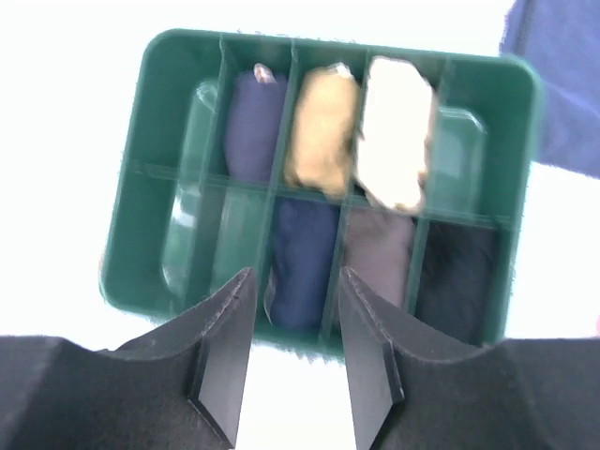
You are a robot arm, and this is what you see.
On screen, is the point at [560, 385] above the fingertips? no
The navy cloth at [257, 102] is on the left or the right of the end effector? left
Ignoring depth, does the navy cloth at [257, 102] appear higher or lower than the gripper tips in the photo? higher
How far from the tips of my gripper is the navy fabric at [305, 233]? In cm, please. 15.9
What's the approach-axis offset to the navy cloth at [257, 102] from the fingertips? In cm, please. 18.9
